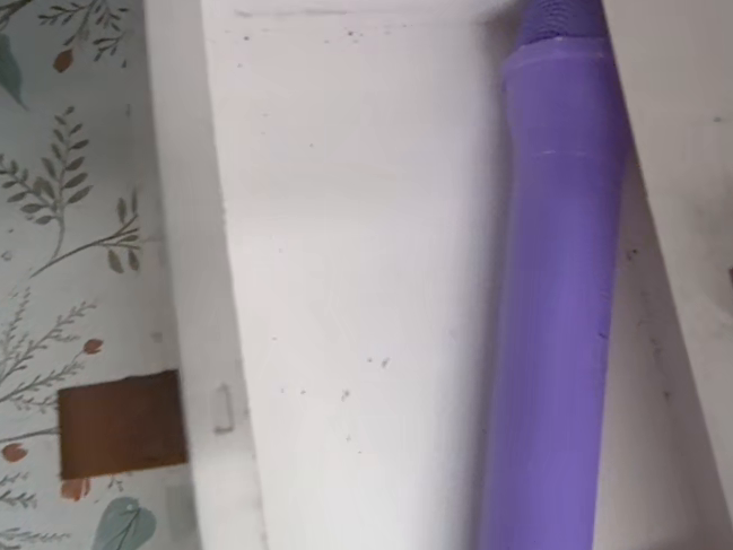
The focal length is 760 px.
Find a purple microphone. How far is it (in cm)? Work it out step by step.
Location: (561, 73)
Opposite edges: (492, 389), (603, 396)
Size in pixels = sqrt((603 - 492)**2 + (396 - 389)**2) = 111 px
Real size ~ 3.3 cm
Depth = focal length * real size / size in pixels = 760 * 3.3 / 111 = 22.6 cm
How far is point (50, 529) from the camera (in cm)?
27.7
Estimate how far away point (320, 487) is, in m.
0.230
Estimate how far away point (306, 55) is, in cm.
26.1
